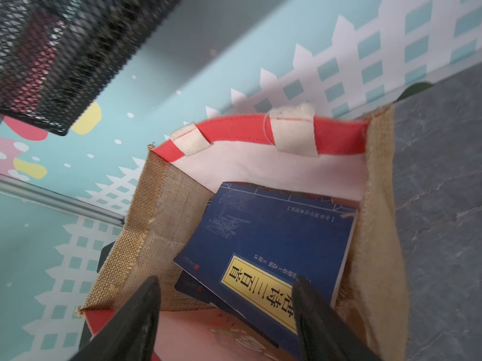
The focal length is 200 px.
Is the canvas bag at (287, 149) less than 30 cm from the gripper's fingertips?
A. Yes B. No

A. Yes

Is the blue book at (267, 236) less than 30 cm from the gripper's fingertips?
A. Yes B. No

A. Yes

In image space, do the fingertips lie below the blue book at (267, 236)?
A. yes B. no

A. yes

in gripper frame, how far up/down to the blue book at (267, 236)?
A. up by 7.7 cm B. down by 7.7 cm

B. down by 7.7 cm

